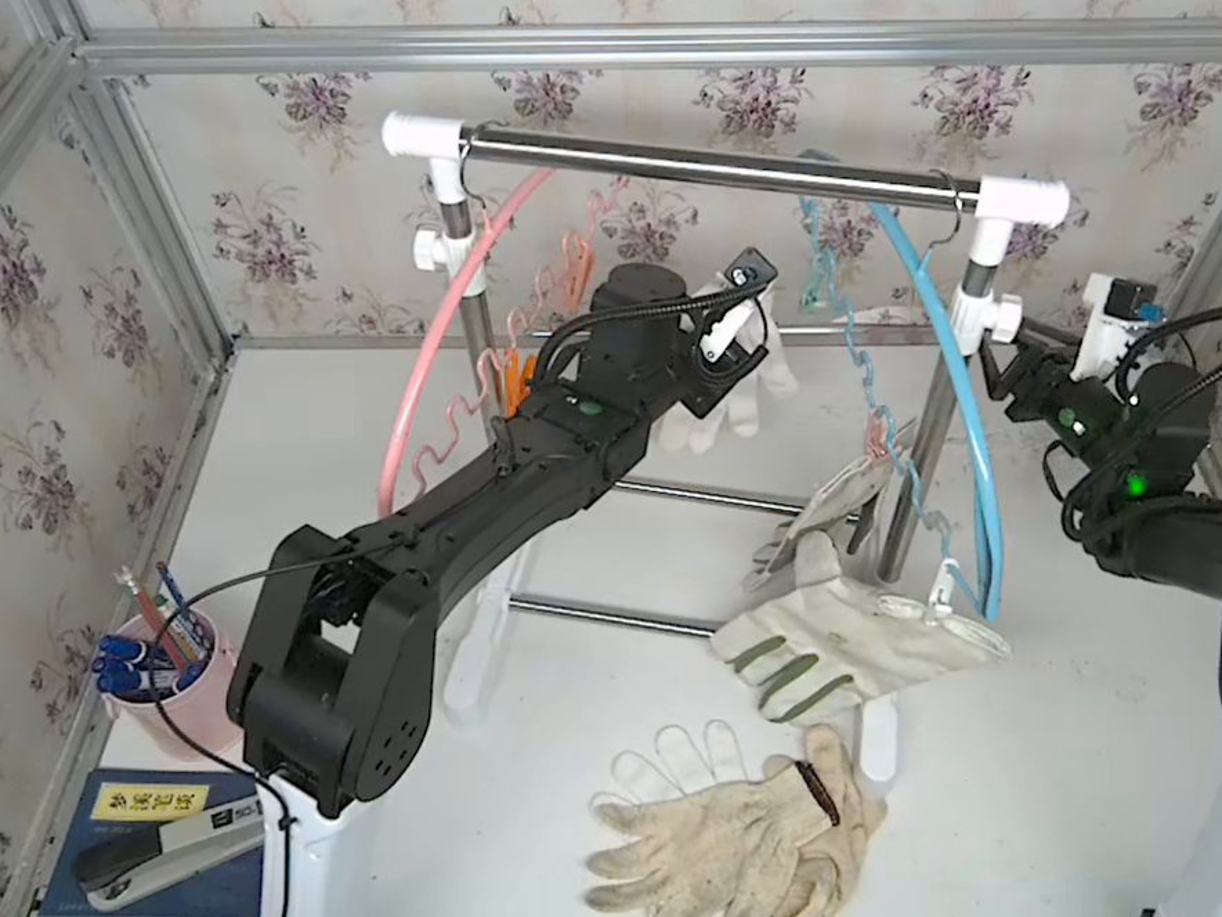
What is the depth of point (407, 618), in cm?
50.8
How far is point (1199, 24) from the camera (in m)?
0.98
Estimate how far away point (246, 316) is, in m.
1.24
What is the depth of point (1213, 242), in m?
1.17
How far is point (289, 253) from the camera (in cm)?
118.7
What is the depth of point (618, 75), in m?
1.04
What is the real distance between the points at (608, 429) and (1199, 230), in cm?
84.8
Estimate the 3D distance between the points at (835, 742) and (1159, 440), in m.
0.37
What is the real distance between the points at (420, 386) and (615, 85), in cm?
50.4
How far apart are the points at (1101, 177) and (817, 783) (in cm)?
73.3
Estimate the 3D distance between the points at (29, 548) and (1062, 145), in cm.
111.4
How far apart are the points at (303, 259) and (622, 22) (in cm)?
47.7
